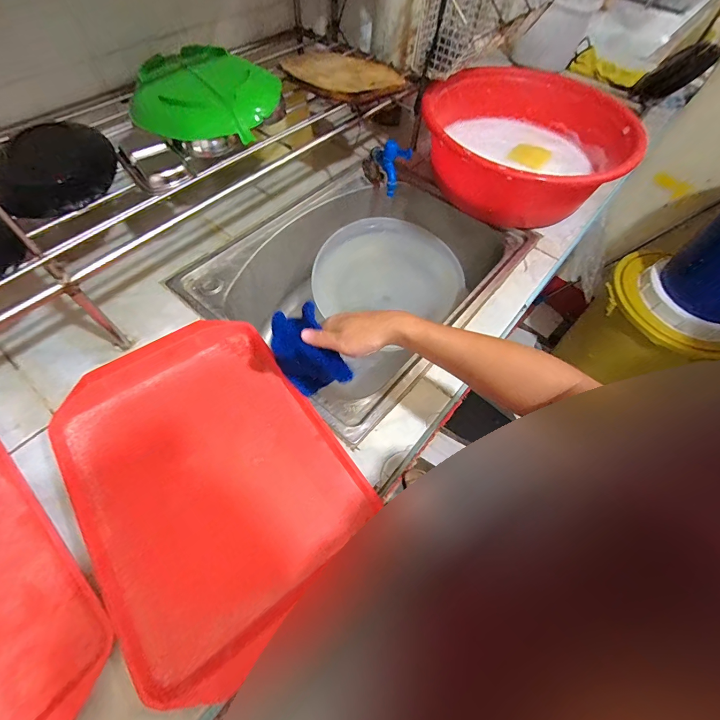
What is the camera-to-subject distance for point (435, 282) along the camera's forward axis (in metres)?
0.86

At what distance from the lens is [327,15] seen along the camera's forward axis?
0.91 m

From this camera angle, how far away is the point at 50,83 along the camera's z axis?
0.67 meters

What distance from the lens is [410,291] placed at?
0.88m

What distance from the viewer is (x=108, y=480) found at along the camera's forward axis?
0.46 metres

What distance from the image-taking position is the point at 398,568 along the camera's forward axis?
425mm

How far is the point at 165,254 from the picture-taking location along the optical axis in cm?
68.0

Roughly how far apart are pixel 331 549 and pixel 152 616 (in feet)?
0.66

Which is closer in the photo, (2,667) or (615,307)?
(2,667)

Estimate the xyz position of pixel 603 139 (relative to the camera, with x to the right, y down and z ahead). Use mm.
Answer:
(523, -473, 769)

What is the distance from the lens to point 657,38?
1798mm

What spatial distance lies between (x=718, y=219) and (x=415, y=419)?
1.14m

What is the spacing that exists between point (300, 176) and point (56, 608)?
0.84m

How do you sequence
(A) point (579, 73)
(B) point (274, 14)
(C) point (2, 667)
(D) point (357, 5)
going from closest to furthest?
1. (C) point (2, 667)
2. (B) point (274, 14)
3. (D) point (357, 5)
4. (A) point (579, 73)

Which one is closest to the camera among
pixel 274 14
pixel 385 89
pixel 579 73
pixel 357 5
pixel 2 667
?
pixel 2 667

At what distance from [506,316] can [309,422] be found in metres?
0.40

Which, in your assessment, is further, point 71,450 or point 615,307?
point 615,307

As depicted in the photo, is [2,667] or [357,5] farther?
[357,5]

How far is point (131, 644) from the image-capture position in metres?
0.37

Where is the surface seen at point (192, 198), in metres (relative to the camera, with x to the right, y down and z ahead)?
(-0.350, -0.338, 0.751)

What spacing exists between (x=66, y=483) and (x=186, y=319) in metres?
0.28

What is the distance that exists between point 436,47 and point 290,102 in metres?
0.29

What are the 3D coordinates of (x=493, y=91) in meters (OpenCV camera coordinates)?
(0.310, -0.620, 0.829)
